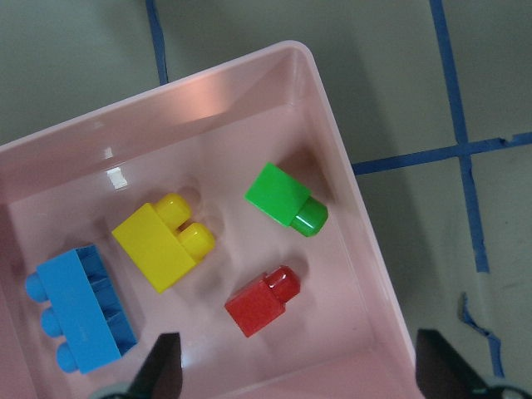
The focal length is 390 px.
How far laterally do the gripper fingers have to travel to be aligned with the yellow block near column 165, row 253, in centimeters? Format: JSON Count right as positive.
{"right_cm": -9.2}
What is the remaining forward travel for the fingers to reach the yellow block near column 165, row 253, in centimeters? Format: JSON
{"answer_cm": 14.0}
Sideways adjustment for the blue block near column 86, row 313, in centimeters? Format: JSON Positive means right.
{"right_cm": -15.5}
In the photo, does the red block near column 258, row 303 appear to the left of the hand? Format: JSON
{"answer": true}
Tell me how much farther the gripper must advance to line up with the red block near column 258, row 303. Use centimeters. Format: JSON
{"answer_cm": 13.5}
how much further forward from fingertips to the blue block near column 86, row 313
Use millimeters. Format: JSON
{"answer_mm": 138}
